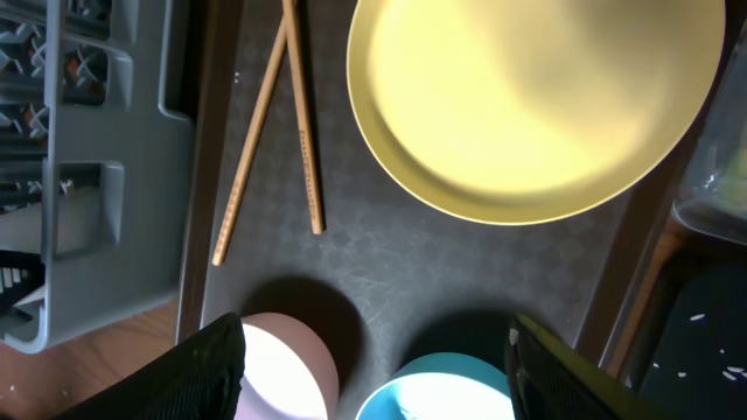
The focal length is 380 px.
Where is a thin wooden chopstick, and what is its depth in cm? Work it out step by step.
Location: (276, 56)
Edge pixels: (216, 265), (284, 25)
Span in pixels = sqrt((284 - 216)^2 + (265 - 25)^2) = 249 px
Physical span ≈ 18.7 cm
Distance = focal length * physical span / span in pixels = 380 * 18.7 / 249 = 28.5 cm
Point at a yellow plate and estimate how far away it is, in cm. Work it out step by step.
Location: (528, 99)
Edge pixels: (355, 112), (696, 112)
Span in pixels = 696 - 355 = 341 px
Physical span ≈ 17.6 cm
Distance = focal length * physical span / span in pixels = 380 * 17.6 / 341 = 19.6 cm
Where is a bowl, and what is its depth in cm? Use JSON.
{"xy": [452, 373], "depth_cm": 21.7}
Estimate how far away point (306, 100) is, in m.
0.258
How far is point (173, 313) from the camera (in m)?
0.335
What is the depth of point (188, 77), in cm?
29.0
